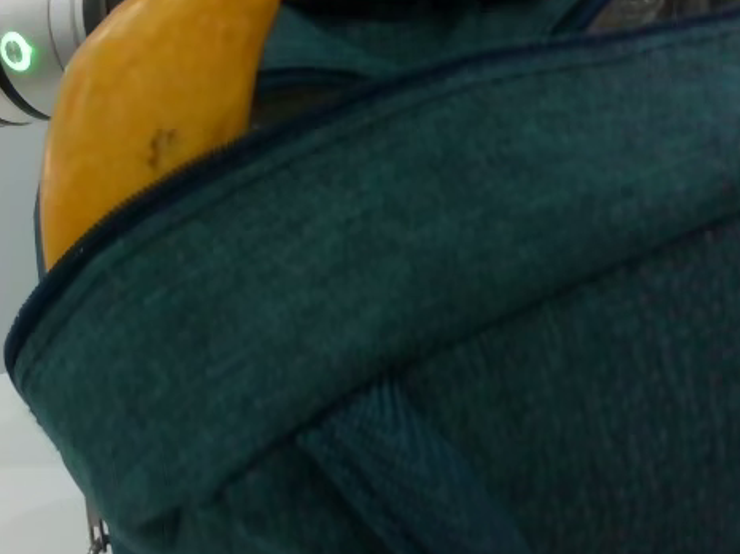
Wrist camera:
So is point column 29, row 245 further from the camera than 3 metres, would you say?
nope
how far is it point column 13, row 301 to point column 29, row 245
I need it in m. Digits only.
0.08
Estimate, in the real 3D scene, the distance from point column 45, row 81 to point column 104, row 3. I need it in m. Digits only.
0.04
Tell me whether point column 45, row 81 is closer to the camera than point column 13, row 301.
yep
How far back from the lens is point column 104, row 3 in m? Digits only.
0.33
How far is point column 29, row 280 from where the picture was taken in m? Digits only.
1.28
